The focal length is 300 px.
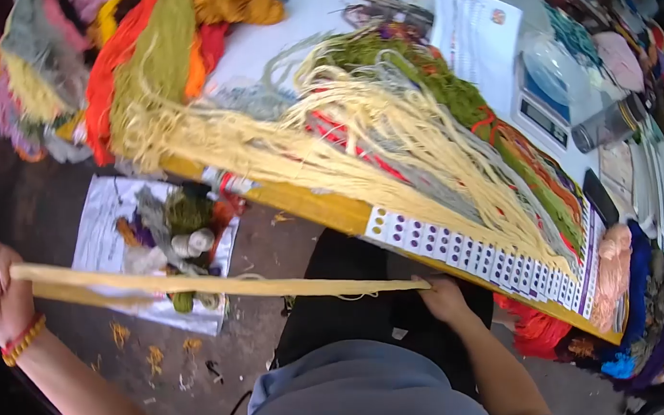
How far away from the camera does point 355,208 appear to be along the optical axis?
402mm

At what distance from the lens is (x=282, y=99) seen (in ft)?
1.431

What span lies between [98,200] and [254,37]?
3.283 feet

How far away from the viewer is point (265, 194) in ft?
1.289

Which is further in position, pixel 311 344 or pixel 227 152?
pixel 311 344

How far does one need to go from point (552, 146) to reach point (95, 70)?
0.833m

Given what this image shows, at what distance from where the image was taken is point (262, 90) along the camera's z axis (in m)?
0.437

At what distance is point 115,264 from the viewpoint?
35.80 inches

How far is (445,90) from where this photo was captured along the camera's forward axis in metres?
0.416

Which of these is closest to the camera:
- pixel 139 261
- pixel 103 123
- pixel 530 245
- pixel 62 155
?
pixel 103 123

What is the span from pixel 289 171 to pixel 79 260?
1103 mm

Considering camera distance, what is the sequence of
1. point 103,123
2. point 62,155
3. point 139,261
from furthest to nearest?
point 139,261 > point 62,155 > point 103,123

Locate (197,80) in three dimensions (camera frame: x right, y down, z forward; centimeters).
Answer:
(-21.1, -21.1, 41.2)

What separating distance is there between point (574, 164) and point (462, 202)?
349mm

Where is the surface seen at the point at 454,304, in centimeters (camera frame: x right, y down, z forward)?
(18.9, 14.2, 40.7)

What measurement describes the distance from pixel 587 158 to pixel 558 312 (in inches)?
14.63

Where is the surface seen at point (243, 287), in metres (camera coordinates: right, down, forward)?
(-0.089, 0.079, 0.280)

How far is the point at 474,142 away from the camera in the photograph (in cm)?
41.3

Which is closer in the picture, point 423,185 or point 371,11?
point 423,185

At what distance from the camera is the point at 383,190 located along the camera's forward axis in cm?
39.4

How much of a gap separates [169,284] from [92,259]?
103.0 centimetres

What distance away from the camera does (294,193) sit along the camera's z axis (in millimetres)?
398

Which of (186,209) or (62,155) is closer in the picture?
(62,155)
